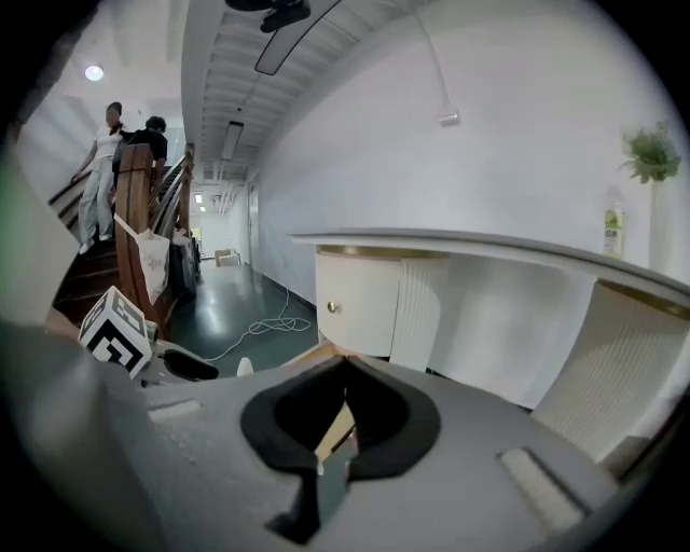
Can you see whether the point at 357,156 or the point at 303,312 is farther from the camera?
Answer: The point at 303,312.
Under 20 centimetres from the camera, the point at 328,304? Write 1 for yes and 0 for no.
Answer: 0
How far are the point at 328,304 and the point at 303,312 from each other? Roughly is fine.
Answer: 134 centimetres.
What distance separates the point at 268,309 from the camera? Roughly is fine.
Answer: 165 centimetres.
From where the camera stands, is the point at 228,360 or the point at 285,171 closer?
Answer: The point at 228,360.
